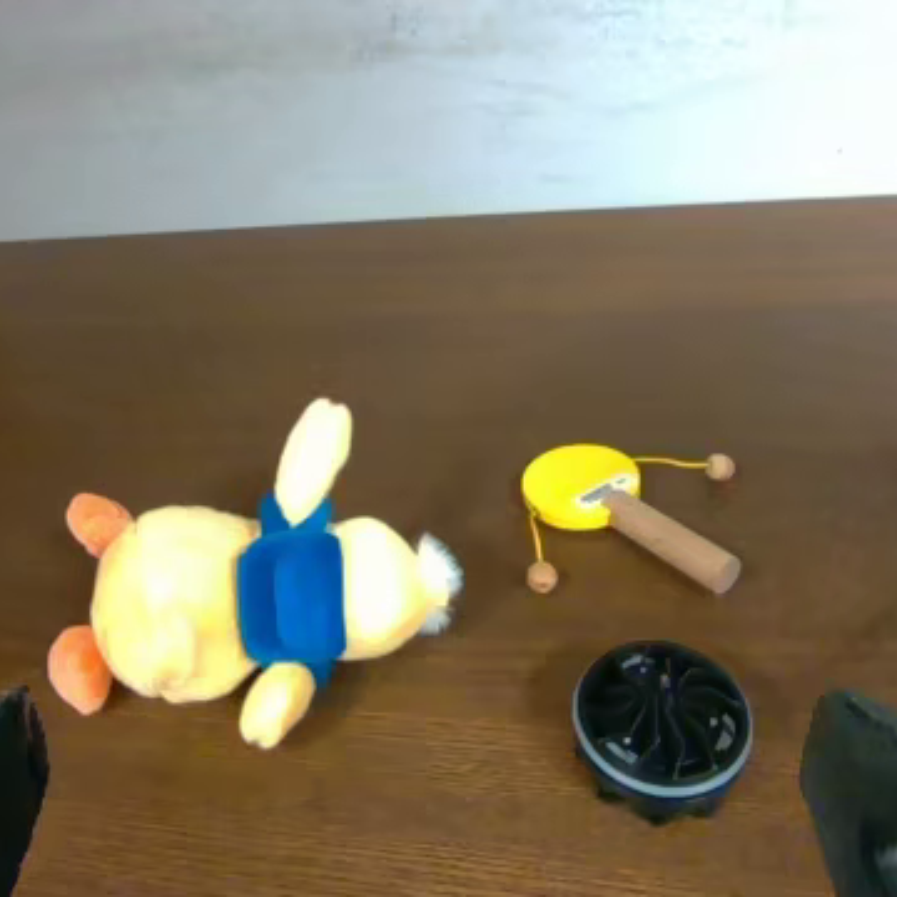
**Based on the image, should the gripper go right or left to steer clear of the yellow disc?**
left

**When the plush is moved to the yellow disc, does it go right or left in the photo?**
right

